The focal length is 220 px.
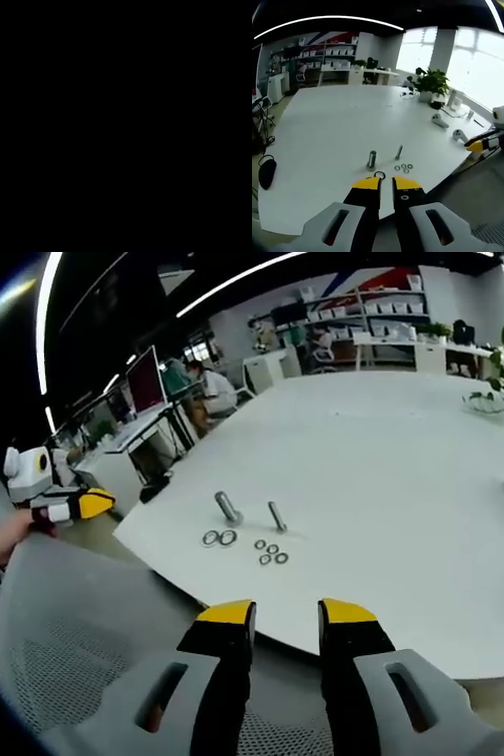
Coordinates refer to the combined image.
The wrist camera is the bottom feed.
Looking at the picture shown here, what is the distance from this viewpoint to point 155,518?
0.532 m

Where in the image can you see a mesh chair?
[81,651]

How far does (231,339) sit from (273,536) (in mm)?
5867

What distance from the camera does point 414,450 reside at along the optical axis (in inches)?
14.19

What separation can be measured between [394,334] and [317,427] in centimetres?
308.1

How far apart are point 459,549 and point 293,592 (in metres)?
0.240

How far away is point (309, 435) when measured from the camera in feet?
1.780

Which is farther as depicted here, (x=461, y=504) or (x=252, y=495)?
(x=252, y=495)

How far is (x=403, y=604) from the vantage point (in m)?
0.192

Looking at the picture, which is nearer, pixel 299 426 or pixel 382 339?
pixel 299 426

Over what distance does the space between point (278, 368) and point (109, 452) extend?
3.478 metres

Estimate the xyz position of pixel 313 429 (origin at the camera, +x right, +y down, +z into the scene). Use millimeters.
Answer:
(162, -200, 557)

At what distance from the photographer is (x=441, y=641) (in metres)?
0.137

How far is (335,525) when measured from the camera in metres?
0.316

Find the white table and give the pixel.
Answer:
(397, 452)

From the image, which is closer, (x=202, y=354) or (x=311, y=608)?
(x=311, y=608)

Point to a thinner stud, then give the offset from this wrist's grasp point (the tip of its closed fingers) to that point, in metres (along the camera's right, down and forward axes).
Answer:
(276, 516), offset (0.011, -0.037, 0.202)

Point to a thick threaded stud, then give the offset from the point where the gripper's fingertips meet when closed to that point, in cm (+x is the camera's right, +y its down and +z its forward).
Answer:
[227, 507], offset (-6.8, -4.9, 25.1)

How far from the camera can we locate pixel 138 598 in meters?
0.347

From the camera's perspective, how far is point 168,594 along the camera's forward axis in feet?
1.130

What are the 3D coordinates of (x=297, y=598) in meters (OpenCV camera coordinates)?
(0.055, 0.120, 0.257)
